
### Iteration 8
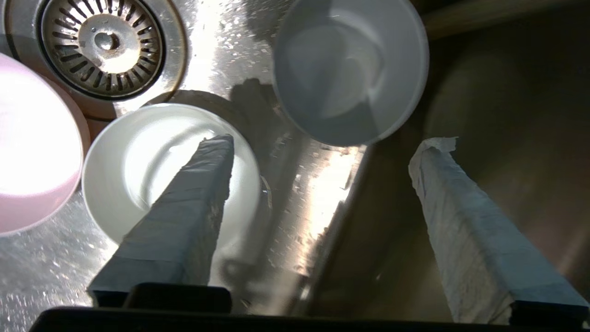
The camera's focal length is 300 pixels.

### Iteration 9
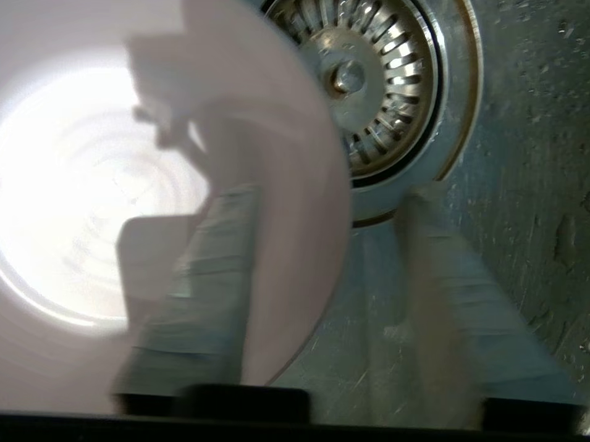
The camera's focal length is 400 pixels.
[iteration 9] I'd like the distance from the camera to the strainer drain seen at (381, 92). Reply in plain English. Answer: 16.7 centimeters, roughly.
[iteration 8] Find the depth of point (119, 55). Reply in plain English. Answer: Approximately 22.7 centimeters.
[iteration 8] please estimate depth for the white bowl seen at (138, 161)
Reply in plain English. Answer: Maybe 24.8 centimeters.
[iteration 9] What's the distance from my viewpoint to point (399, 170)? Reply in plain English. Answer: Approximately 17.4 centimeters.
